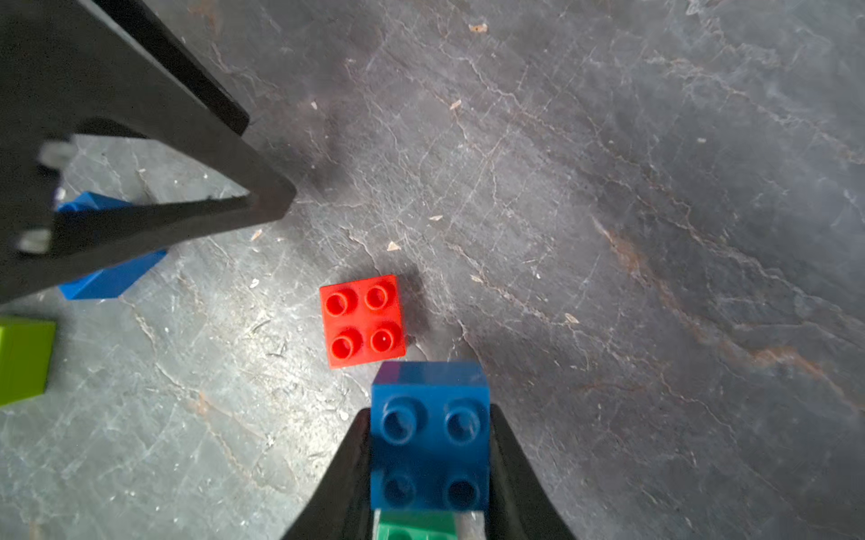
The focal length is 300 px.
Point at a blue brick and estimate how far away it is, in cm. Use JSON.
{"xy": [430, 398], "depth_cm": 8.1}
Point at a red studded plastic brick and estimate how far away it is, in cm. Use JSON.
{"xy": [361, 310], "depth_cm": 12.5}
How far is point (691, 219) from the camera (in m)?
0.145
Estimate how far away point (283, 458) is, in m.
0.138
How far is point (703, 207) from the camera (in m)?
0.145
